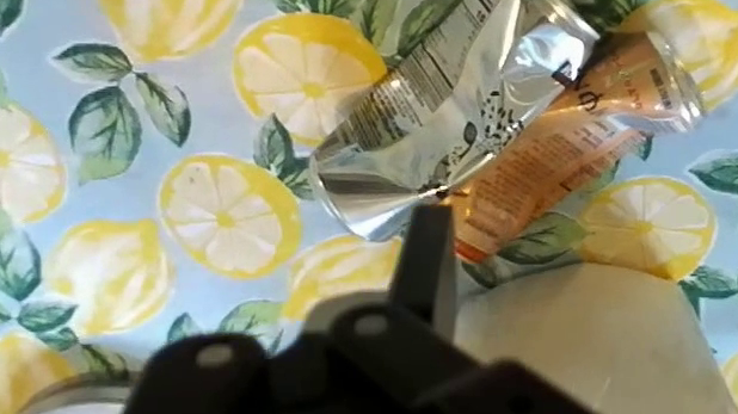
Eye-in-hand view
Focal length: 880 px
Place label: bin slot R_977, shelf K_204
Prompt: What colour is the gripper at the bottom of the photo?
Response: The gripper is black.

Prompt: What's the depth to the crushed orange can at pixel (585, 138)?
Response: The crushed orange can at pixel (585, 138) lies at roughly 41.6 centimeters from the camera.

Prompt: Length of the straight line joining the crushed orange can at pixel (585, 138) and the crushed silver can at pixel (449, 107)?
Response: distance from the crushed orange can at pixel (585, 138) to the crushed silver can at pixel (449, 107) is roughly 7.0 centimeters

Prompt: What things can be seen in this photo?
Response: Two crushed cans, a patterned cloth, a rounded pale object, part of a round rim and a dark gripper are in view.

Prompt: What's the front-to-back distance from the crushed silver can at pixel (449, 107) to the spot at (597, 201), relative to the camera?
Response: With the crushed silver can at pixel (449, 107) set to zero depth, the spot at (597, 201) sits at 6.8 centimeters.

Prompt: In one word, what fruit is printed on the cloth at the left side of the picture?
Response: Lemon

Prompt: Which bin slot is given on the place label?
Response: Bin slot R_977

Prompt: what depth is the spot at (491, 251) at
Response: In this image, the depth of the spot at (491, 251) is roughly 45.8 centimeters.

